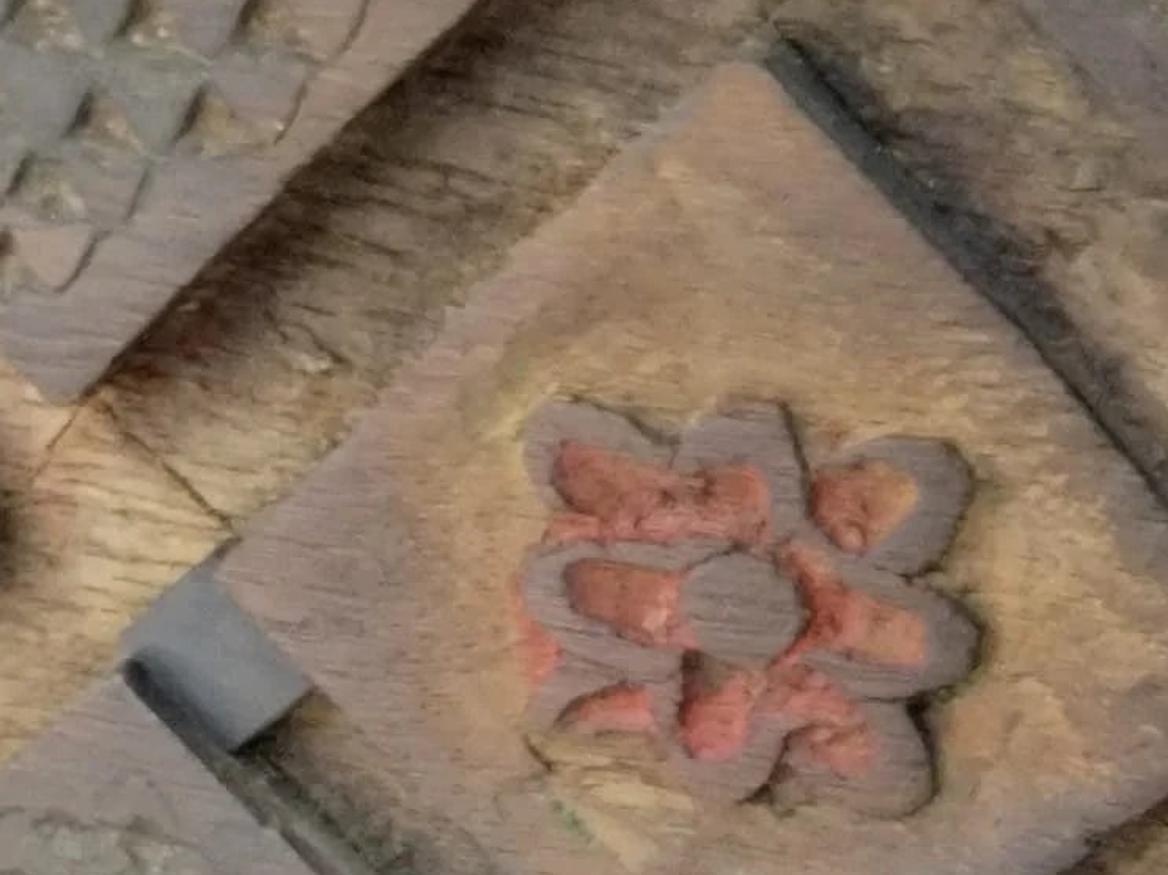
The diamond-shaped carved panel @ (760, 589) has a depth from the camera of 32.0 centimeters.
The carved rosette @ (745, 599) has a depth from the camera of 32.1 centimeters.
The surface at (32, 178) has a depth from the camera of 32.7 centimeters.
